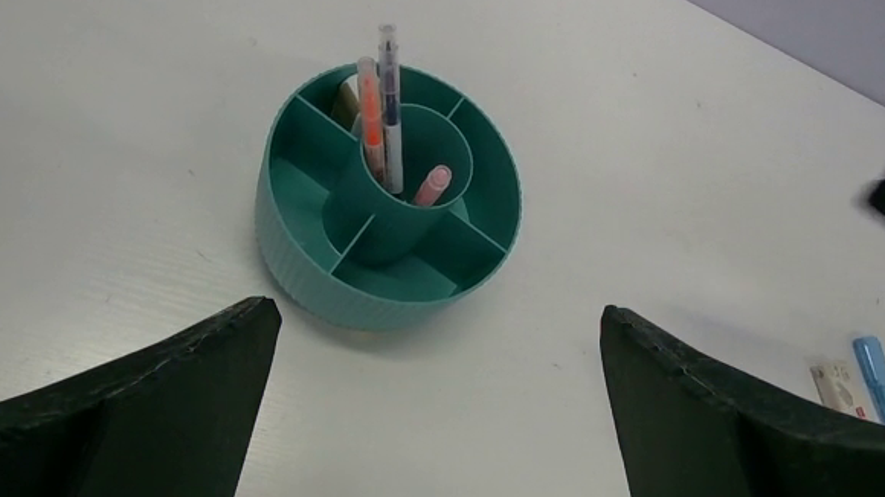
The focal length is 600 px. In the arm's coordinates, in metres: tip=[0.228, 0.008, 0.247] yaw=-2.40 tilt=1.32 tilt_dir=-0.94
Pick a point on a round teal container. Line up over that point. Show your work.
Round teal container: pixel (373, 261)
Where the gripper would land: (285, 427)
Error right in the image ≈ 0.034 m
Error up in the image ≈ 0.095 m
Image right, in the arm's axes = (cos(yaw), sin(yaw)) = (cos(-2.40), sin(-2.40)) = (-0.737, -0.675)
Image up, in the arm's axes = (-sin(yaw), cos(yaw)) = (0.675, -0.737)
Move = error right × image right + error up × image up = 0.034 × (-0.737, -0.675) + 0.095 × (0.675, -0.737) = (0.039, -0.093) m
Target = tip + move = (0.228, 0.008) + (0.039, -0.093) = (0.267, -0.085) m
Length of the move = √(0.039² + (-0.093)²) = 0.101 m
Lined up already (within 0.02 m)? 0.101 ≥ 0.02, so no
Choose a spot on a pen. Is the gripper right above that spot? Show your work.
Pen: pixel (389, 48)
Where the gripper would land: (285, 427)
Error right in the image ≈ 0.003 m
Error up in the image ≈ 0.150 m
Image right, in the arm's axes = (cos(yaw), sin(yaw)) = (cos(-2.40), sin(-2.40)) = (-0.737, -0.675)
Image up, in the arm's axes = (-sin(yaw), cos(yaw)) = (0.675, -0.737)
Move = error right × image right + error up × image up = 0.003 × (-0.737, -0.675) + 0.150 × (0.675, -0.737) = (0.099, -0.113) m
Target = tip + move = (0.228, 0.008) + (0.099, -0.113) = (0.327, -0.105) m
Length of the move = √(0.099² + (-0.113)²) = 0.150 m
Lined up (within 0.02 m)? 0.150 ≥ 0.02, so no
